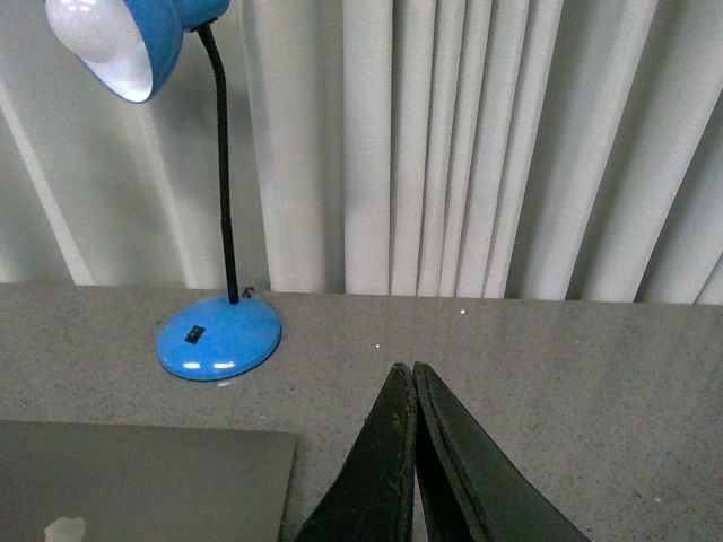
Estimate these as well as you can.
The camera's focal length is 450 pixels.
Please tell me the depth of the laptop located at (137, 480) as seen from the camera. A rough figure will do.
36 cm
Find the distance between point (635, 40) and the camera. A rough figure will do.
41 cm
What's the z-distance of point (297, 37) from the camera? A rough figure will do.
44 cm
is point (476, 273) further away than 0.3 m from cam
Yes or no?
yes
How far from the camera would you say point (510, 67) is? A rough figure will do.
42 cm
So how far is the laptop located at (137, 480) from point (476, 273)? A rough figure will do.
43 cm
